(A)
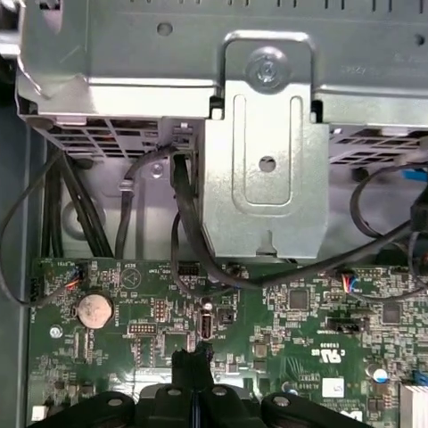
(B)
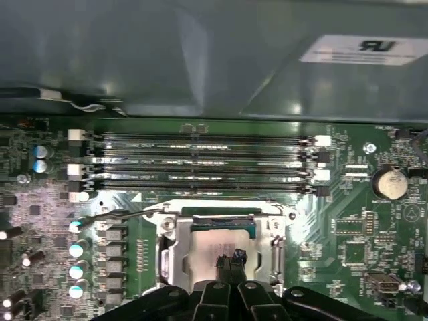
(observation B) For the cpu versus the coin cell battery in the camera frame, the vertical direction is down.
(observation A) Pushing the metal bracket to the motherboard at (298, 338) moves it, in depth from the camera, farther
